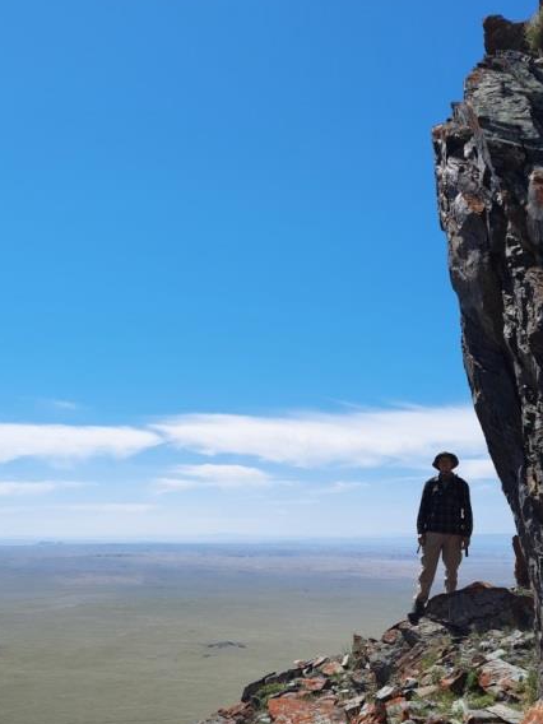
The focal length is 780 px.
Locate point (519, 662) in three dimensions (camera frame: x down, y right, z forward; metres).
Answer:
(5.09, 4.18, 12.89)

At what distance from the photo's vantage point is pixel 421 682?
1324 centimetres

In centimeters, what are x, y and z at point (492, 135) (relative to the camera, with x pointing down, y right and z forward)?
(-340, 335, 1237)

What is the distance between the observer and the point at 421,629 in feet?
52.2

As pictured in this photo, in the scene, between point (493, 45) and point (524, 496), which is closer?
point (524, 496)

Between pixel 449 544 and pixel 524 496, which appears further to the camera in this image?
pixel 449 544

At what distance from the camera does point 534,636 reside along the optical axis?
12897 mm

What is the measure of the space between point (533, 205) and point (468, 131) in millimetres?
3260

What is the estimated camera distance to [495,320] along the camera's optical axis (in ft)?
41.4

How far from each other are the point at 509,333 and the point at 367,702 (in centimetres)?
662

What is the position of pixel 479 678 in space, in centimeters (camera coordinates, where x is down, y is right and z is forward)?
(525, 344, 1255)

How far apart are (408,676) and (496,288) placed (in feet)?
23.7

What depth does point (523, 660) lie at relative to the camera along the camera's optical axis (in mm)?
12911

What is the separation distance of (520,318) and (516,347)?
53cm

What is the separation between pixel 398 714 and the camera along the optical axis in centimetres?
1214

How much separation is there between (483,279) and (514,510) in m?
3.92

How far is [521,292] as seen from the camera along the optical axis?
1150cm

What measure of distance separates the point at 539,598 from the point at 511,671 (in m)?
1.37

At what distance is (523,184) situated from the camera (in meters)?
11.9

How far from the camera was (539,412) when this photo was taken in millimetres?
11114
